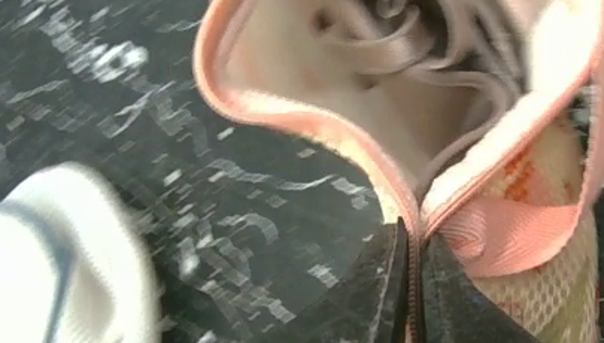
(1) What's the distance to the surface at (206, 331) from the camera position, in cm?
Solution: It's 39.8 cm away.
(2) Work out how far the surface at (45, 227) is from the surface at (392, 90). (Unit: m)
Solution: roughly 0.290 m
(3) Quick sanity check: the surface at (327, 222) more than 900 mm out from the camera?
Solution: no
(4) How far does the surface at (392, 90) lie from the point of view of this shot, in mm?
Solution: I'd say 188 mm.
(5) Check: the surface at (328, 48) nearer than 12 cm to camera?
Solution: no
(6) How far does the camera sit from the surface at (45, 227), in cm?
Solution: Close to 41.2 cm.
